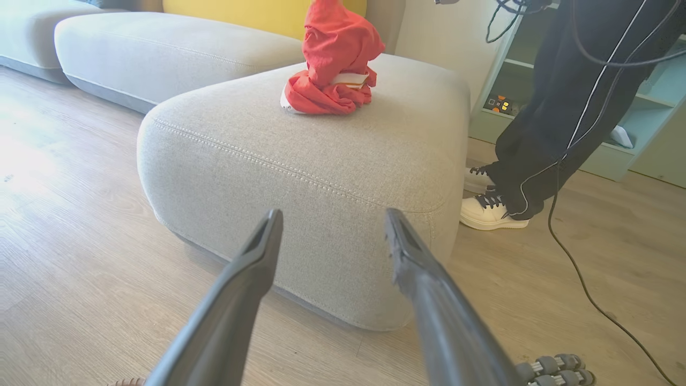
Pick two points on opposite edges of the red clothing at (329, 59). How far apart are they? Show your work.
Physical size ~ 13.1 cm
Opposite edges: (302, 51), (375, 74)
Size in the image = sqrt((375 - 302)**2 + (74 - 51)**2) = 77 px
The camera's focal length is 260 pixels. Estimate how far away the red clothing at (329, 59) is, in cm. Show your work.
Distance from the camera = focal length * physical size / size in the image = 260 * 13.1 / 77 = 44.2 cm
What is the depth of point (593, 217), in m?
1.032
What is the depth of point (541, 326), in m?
0.610
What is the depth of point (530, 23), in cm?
119.9
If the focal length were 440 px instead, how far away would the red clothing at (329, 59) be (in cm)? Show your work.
Distance from the camera = focal length * physical size / size in the image = 440 * 13.1 / 77 = 74.9 cm
